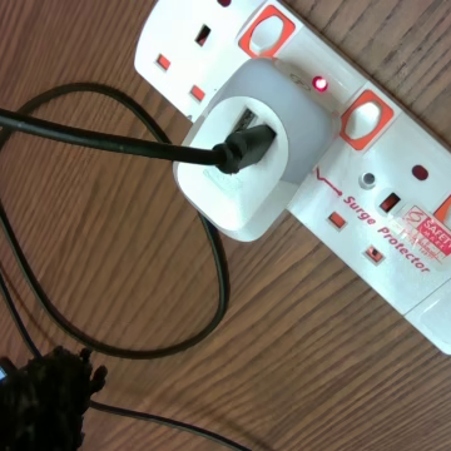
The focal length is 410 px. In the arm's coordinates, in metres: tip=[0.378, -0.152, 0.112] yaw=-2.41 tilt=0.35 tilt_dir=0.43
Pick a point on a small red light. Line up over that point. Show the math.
Small red light: at (321, 83)
Where the gripper would land: (359, 238)
Offset right in the image ~ -0.020 m
Offset up in the image ~ 0.065 m
Image right, in the arm's axes = (cos(yaw), sin(yaw)) = (cos(-2.41), sin(-2.41)) = (-0.744, -0.668)
Image up, in the arm's axes = (-sin(yaw), cos(yaw)) = (0.668, -0.744)
Move = offset right * image right + offset up * image up = -0.020 * (-0.744, -0.668) + 0.065 * (0.668, -0.744) = (0.058, -0.035) m
New position = tip + move = (0.378, -0.152) + (0.058, -0.035) = (0.436, -0.187) m
Length of the move = sqrt(0.058**2 + (-0.035)**2) = 0.068 m
Lined up already (within 0.02 m)? 0.068 >= 0.02, so no
